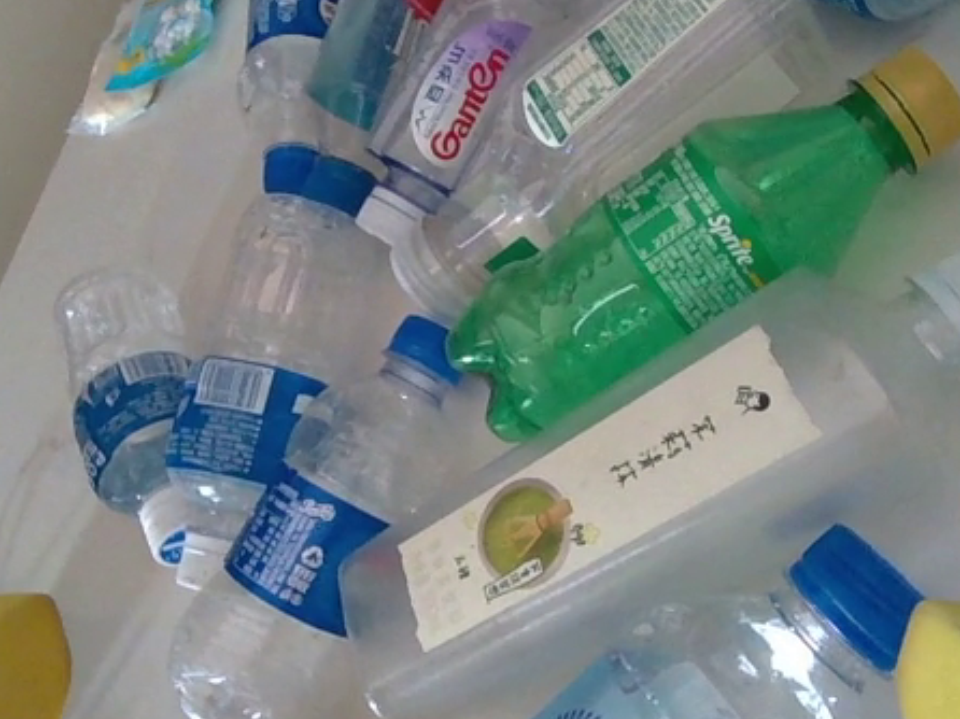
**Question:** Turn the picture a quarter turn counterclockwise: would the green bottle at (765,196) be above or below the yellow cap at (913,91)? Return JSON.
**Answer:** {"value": "below"}

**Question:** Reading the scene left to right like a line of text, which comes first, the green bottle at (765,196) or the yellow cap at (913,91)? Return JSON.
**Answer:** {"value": "the green bottle"}

